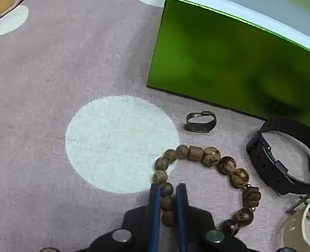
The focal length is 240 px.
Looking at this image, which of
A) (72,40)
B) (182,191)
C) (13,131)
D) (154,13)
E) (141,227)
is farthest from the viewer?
(154,13)

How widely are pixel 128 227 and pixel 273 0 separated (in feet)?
1.063

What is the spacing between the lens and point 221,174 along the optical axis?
143 millimetres

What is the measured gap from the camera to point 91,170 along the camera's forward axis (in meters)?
0.130

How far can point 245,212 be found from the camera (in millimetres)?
125

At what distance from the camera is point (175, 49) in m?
0.138

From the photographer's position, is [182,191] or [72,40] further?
[72,40]

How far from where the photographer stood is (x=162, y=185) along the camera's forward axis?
129mm

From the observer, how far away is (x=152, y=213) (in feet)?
0.289

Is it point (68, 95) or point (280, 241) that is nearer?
point (280, 241)

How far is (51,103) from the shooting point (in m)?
0.149

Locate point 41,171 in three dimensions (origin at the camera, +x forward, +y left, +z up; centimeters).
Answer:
(12.4, 6.5, -2.6)

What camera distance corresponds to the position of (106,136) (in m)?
0.144

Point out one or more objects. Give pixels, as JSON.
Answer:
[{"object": "wooden bead bracelet", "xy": [207, 180]}]

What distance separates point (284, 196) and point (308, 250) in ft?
0.165

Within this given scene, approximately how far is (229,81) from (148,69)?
6.5cm

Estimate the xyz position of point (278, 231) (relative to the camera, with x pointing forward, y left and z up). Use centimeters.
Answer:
(12.7, -8.0, -6.8)

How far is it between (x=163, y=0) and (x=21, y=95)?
191mm
